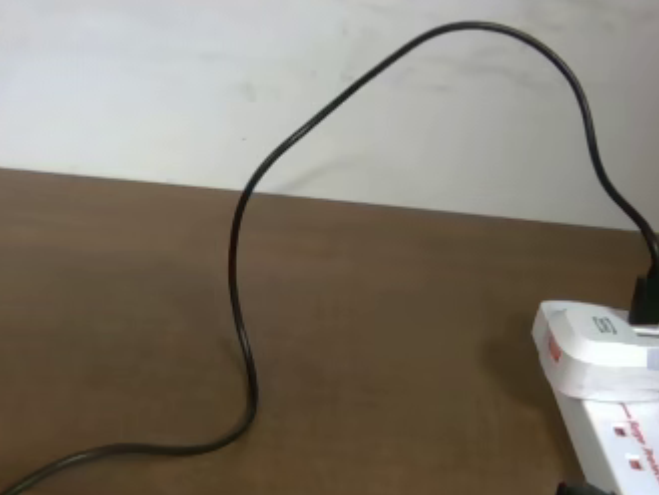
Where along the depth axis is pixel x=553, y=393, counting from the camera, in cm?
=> Maybe 41 cm.
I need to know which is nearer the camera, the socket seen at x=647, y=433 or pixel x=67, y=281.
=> the socket seen at x=647, y=433
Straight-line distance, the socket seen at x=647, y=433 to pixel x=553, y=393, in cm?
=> Approximately 7 cm.
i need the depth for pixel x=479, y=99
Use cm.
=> Roughly 59 cm from the viewpoint.
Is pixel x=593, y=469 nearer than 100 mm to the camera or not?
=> No.
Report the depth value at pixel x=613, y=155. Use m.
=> Roughly 0.61 m.
